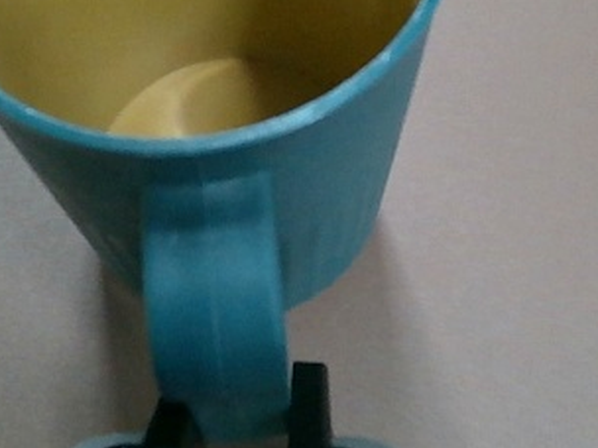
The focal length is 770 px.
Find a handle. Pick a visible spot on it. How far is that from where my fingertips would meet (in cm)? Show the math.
Where the fingertips would meet: at (247, 436), depth ≈ 16.4 cm
Handle: at (213, 287), depth ≈ 9.7 cm
Forward = object depth − fingertip depth = 9.7 − 16.4 = -6.7 cm
Right of the fingertips ≈ 0.0 cm
Down from the fingertips ≈ -4.4 cm
Distance = √(forward² + right² + down²) = √((-6.7)² + 0.0² + (-4.4)²) = 8.0 cm
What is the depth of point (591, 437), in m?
0.184
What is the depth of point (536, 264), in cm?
20.5
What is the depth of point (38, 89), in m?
0.145
